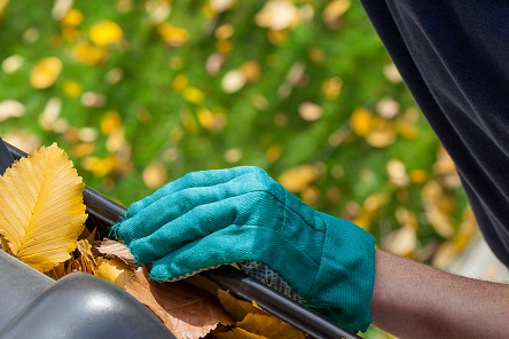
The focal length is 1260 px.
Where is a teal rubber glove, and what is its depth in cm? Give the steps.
Pixel: (253, 241)
Edge pixels: (130, 206), (373, 275)
Size in the image = √((373 − 130)² + (275 − 206)²) = 253 px
Real size ≈ 20.6 cm
Distance from the camera = focal length × real size ÷ size in the image = 1260 × 20.6 ÷ 253 = 102.6 cm
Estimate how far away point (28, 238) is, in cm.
101.8
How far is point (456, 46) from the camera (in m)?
1.15
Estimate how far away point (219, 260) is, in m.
0.98
